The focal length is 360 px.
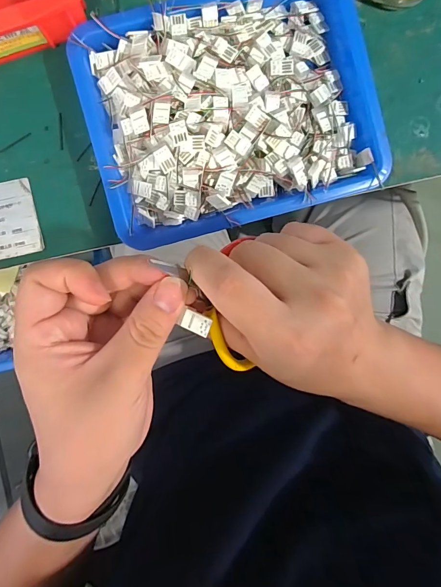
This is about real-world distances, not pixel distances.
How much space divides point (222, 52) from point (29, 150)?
0.17 meters

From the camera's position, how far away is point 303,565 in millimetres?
258

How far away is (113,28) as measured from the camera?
220 millimetres

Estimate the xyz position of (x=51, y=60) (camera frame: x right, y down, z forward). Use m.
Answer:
(-0.133, -0.183, 0.237)

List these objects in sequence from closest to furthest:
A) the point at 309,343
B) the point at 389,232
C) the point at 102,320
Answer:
the point at 309,343, the point at 102,320, the point at 389,232

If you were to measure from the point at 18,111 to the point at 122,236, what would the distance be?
0.442 ft

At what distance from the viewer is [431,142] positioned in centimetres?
30.5

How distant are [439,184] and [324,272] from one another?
1225mm

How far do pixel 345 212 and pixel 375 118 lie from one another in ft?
0.85

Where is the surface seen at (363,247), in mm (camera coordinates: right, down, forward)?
(195, -71, 521)

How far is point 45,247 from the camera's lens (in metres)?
0.28

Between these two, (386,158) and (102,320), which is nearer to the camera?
(102,320)

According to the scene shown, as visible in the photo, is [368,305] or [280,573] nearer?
[368,305]

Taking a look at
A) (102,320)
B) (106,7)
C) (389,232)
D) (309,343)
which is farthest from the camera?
(389,232)

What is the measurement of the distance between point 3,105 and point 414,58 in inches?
13.38

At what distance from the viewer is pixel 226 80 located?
237mm

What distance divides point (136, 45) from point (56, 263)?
0.558 feet

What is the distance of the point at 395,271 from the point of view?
1.679 feet

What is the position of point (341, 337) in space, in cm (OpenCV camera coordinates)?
(5.9, 1.8, 19.6)

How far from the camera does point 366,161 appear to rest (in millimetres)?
281

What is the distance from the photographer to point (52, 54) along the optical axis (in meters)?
0.24

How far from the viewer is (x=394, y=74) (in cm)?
28.5

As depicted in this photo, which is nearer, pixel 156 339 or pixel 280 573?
pixel 156 339
